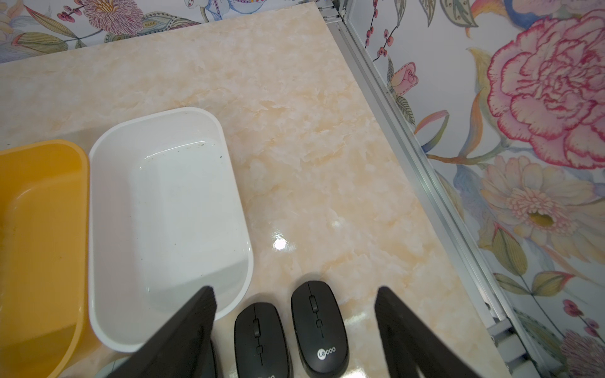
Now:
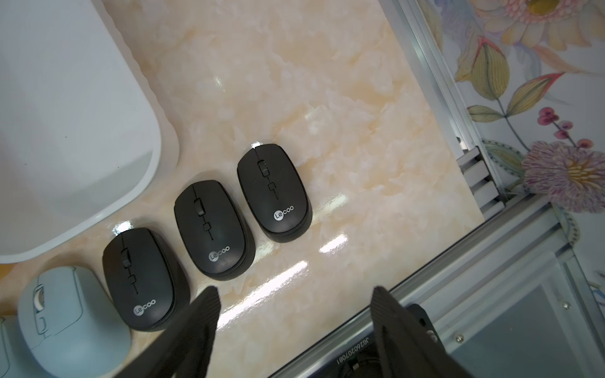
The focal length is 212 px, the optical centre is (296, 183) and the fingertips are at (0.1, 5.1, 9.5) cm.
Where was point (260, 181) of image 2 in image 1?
[309, 315]
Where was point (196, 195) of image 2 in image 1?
[255, 315]
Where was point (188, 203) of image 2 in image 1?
[247, 321]
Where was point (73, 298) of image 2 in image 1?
out of view
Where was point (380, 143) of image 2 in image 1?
[413, 298]
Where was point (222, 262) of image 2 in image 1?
out of view
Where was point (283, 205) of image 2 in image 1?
[326, 344]
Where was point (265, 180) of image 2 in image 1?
[314, 315]
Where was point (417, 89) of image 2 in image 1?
[444, 255]
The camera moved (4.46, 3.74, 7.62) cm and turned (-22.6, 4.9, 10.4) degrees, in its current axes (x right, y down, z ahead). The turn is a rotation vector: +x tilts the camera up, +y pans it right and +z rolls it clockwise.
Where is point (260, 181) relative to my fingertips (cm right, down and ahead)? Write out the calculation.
In image 1: (309, 315)
Lens distortion: small
Corrected for the turn = (309, 315) rotated by (22.6, -4.9, -10.4) degrees = (303, 216)
Disparity in x = 303 − 260 = 43 px
Pixels from centre = 303 − 296 = 7 px
Depth = (focal length × move right − pixels from centre × move ahead) / disparity = (212 × 4.46 − 7 × 7.62) / 43 = (945.52 − 53.34) / 43 = 892.18 / 43 = 20.7 cm
Right of the camera = (x − centre x) × depth / focal length = (260 − 296) × 20.7 / 212 = -3.5 cm
Down from the camera = (y − centre y) × depth / focal length = (181 − 183) × 20.7 / 212 = -0.2 cm
Offset = (right, down, depth) − fingertips = (-3.5, -0.2, 20.7) − (0.1, 5.1, 9.5) = (-3.6, -5.3, 11.2) cm
Between the fingers? no
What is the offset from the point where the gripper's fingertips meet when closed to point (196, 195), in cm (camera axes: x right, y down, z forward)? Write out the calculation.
In image 1: (255, 315)
Lens distortion: small
Corrected for the turn = (255, 315) rotated by (22.6, -4.9, -10.4) degrees = (258, 225)
Disparity in x = 258 − 196 = 62 px
Pixels from centre = 258 − 296 = -38 px
Depth = (focal length × move right − pixels from centre × move ahead) / disparity = (212 × 4.46 − (-38) × 7.62) / 62 = (945.52 − (-289.56)) / 62 = 1235.08 / 62 = 19.9 cm
Right of the camera = (x − centre x) × depth / focal length = (196 − 296) × 19.9 / 212 = -9.4 cm
Down from the camera = (y − centre y) × depth / focal length = (195 − 183) × 19.9 / 212 = 1.1 cm
Offset = (right, down, depth) − fingertips = (-9.4, 1.1, 19.9) − (0.1, 5.1, 9.5) = (-9.5, -4.0, 10.4) cm
Between the fingers? no
